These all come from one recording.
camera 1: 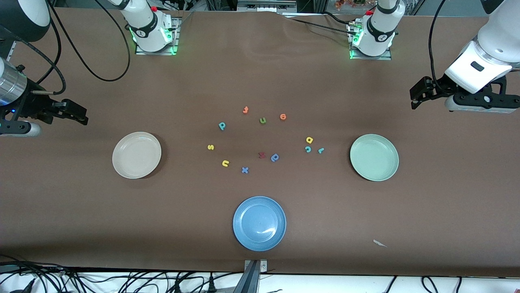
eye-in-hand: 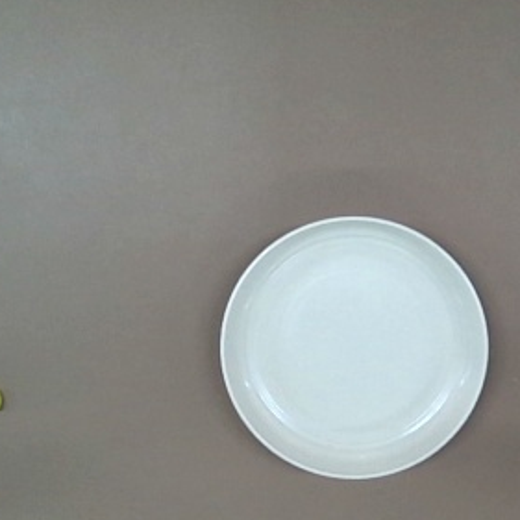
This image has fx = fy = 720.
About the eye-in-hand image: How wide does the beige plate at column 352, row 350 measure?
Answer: approx. 20.1cm
